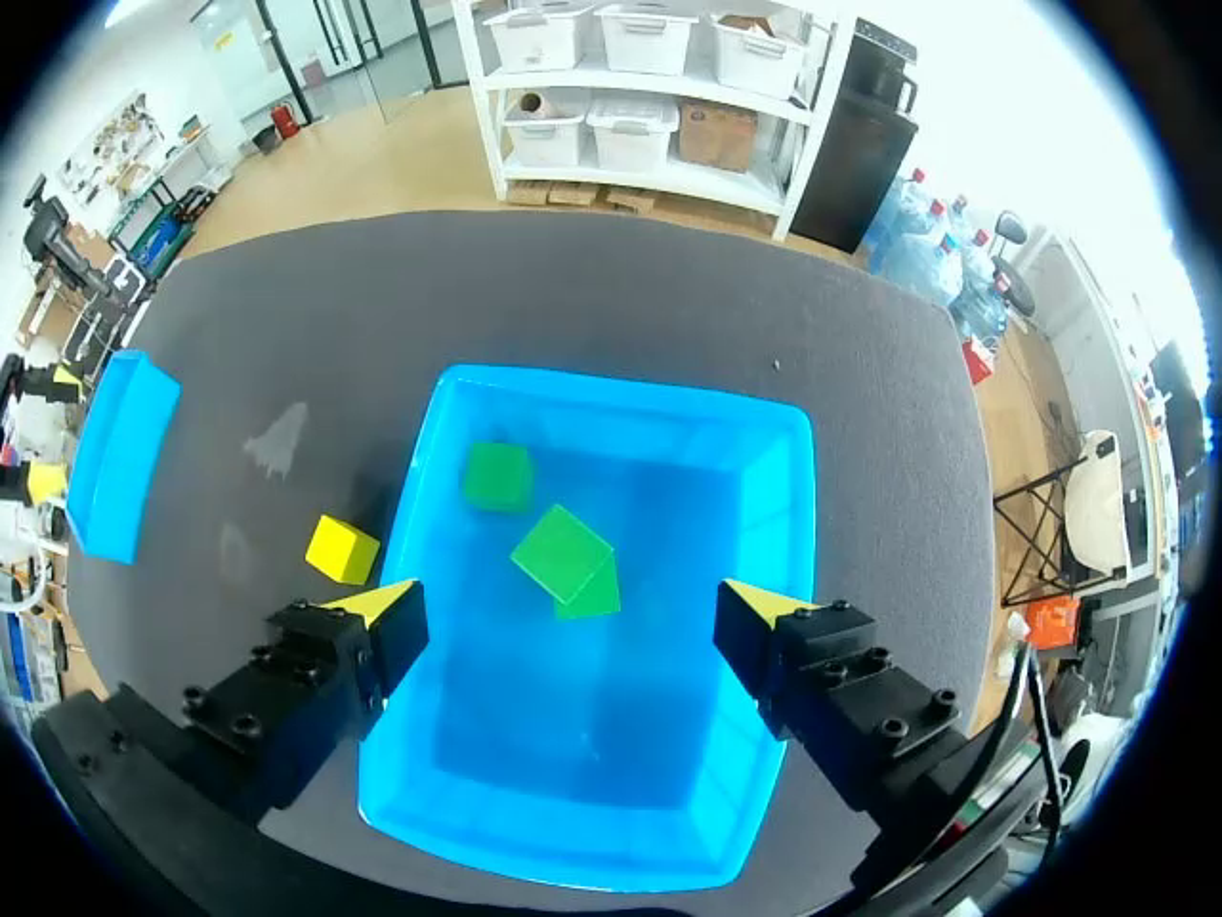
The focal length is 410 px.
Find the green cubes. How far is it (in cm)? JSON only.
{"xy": [564, 558], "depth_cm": 14.8}
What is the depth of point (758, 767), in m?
0.111
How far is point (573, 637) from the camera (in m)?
0.192
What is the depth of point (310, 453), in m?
0.244
